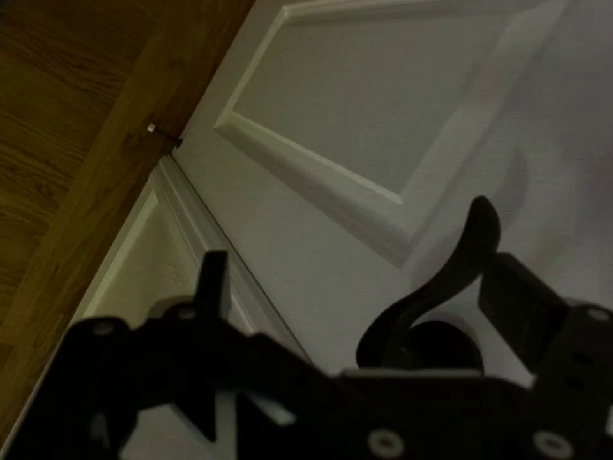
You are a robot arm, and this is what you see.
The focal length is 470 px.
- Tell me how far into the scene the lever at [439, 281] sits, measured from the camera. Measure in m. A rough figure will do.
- Roughly 0.24 meters from the viewpoint.
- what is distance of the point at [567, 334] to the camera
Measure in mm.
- Close to 106 millimeters.
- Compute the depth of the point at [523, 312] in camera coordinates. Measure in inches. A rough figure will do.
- Approximately 5 inches.
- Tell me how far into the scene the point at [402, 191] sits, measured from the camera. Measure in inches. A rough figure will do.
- It's roughly 15 inches from the lens.
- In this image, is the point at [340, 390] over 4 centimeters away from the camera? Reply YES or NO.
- YES
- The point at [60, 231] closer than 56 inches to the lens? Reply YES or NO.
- YES
